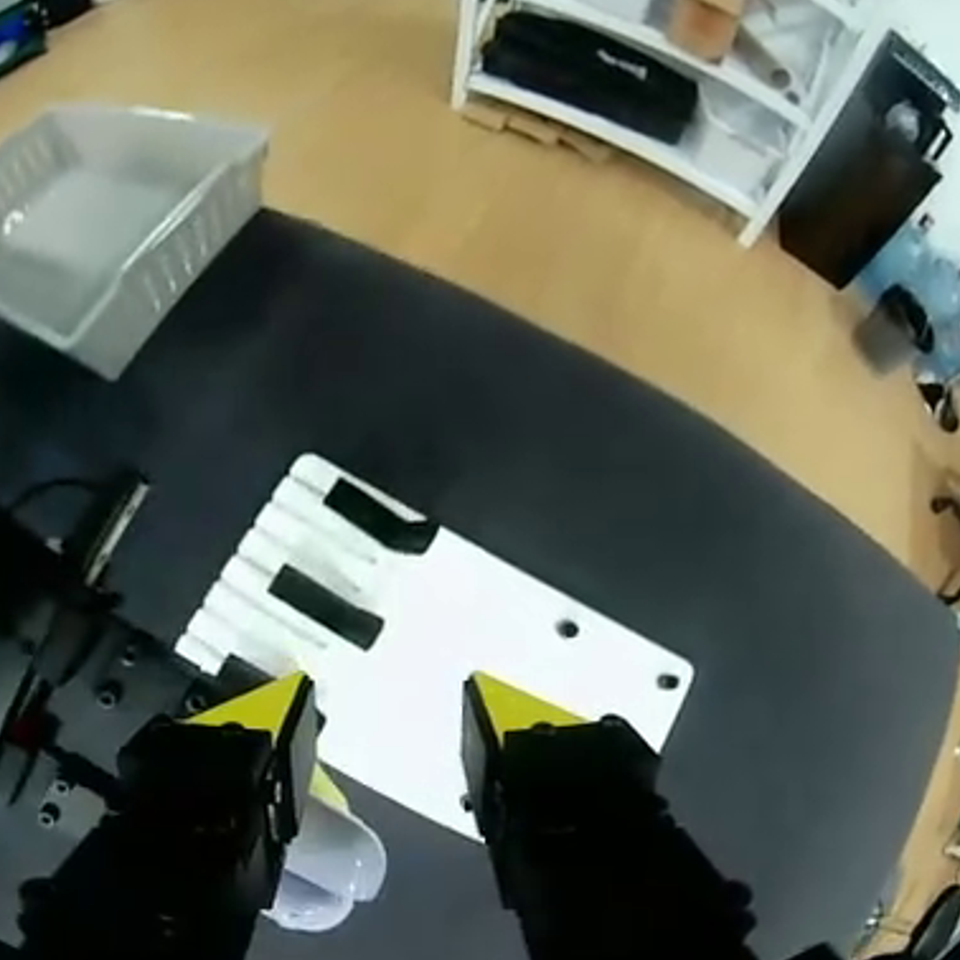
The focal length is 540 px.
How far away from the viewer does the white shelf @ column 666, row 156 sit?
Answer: 53.7 inches
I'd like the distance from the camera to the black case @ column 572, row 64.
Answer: 51.1 inches
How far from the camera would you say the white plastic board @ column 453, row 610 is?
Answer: 12.4 inches
